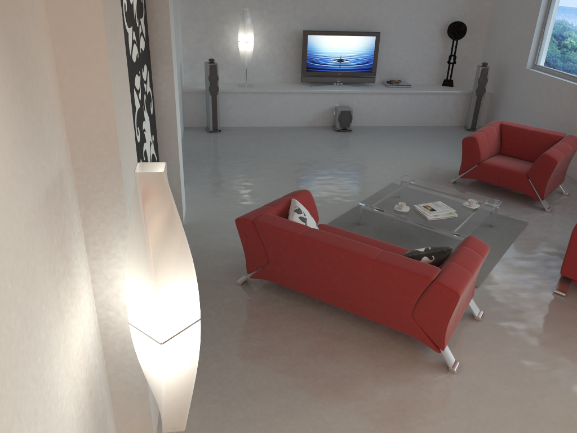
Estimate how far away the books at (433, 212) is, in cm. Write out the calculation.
Edges: (413, 206), (457, 216)
Real size ≈ 46.4 cm
Size in pixels = √((457 - 413)² + (216 - 206)²) = 45 px
Focal length ≈ 500 px
Distance = focal length × real size / size in pixels = 500 × 46.4 / 45 = 515.6 cm
